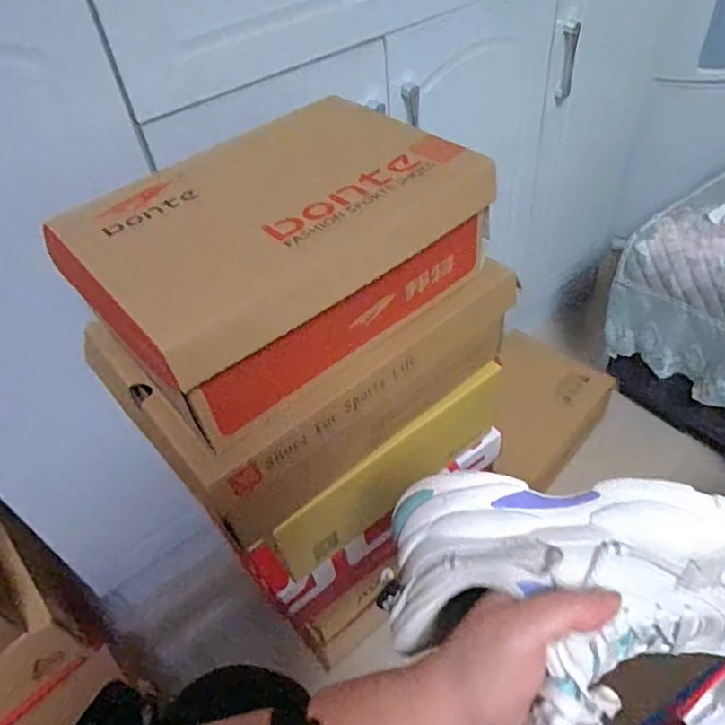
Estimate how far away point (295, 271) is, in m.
0.449
